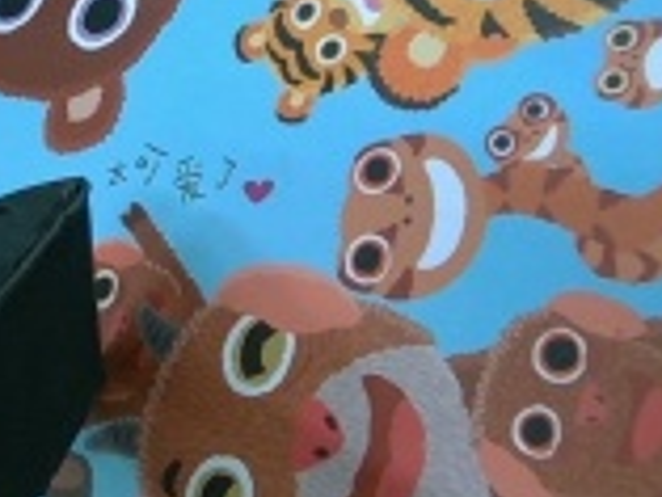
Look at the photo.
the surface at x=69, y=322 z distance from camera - 86 mm
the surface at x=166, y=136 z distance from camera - 103 mm
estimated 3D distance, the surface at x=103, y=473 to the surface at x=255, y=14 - 52 mm
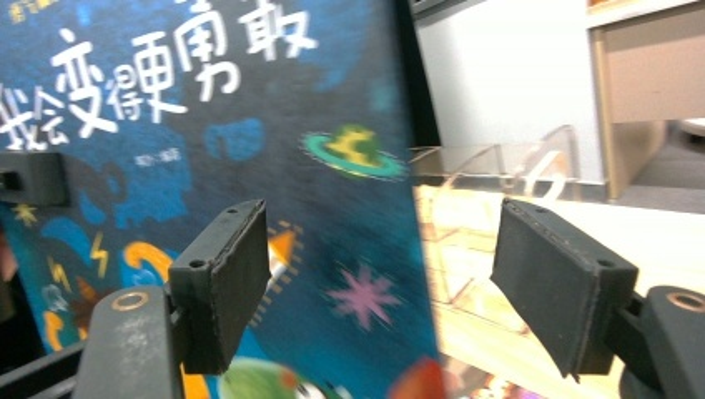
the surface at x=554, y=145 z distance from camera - 309 mm
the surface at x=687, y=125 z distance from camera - 1557 mm
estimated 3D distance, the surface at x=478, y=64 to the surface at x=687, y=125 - 939 mm
